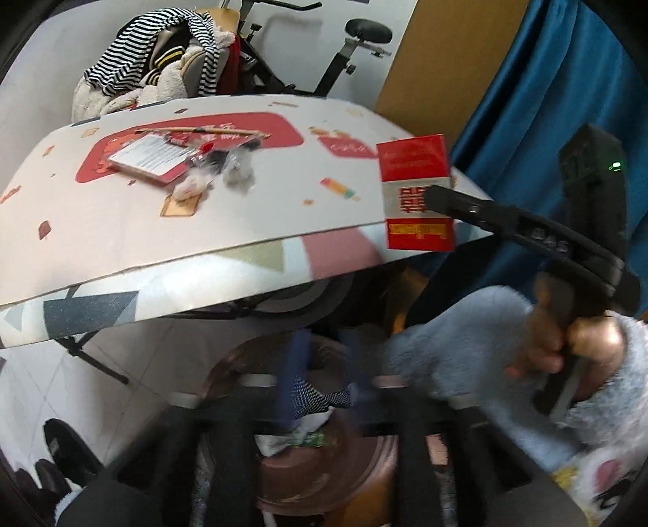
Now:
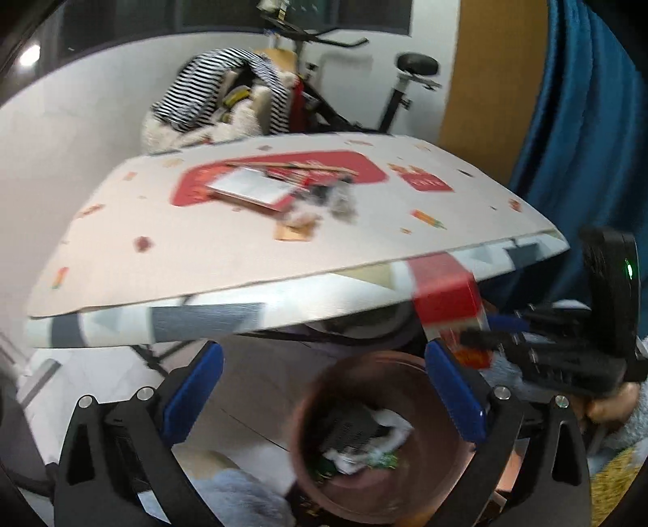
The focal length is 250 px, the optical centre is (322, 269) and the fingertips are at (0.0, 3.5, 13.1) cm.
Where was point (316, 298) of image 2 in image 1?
[192, 284]
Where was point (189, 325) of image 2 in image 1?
[74, 320]
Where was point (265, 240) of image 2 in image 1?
[150, 217]
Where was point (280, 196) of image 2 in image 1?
[172, 165]
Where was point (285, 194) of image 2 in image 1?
[179, 163]
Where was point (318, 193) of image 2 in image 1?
[217, 161]
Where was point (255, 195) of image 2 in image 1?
[148, 165]
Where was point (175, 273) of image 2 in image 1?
[64, 261]
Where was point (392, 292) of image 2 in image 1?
[281, 275]
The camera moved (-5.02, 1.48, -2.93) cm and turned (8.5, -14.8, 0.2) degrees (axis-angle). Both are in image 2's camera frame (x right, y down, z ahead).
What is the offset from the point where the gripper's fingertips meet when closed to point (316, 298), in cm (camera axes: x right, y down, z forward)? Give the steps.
In image 1: (192, 284)
Lens distortion: too large to triangulate
Depth by eye ≈ 22.9 cm
Right of the camera = (x − centre x) × depth ÷ focal length = (316 − 322) × 22.9 ÷ 250 = -0.5 cm
Down from the camera = (y − centre y) × depth ÷ focal length = (298 − 269) × 22.9 ÷ 250 = 2.7 cm
Offset = (right, down, depth) − fingertips = (-0.5, 2.7, 22.9) − (0.0, 3.5, 13.1) = (-0.5, -0.8, 9.8) cm
Would closing now pinch that exact spot? no
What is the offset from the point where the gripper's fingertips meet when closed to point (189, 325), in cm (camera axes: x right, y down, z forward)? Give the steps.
In image 1: (74, 320)
Lens distortion: too large to triangulate
Depth by eye ≈ 20.1 cm
Right of the camera ≈ -12.1 cm
Down from the camera ≈ 5.1 cm
Offset = (right, down, depth) − fingertips = (-12.1, 5.1, 20.1) − (0.0, 3.5, 13.1) = (-12.1, 1.6, 7.0) cm
Would closing now pinch that exact spot? no
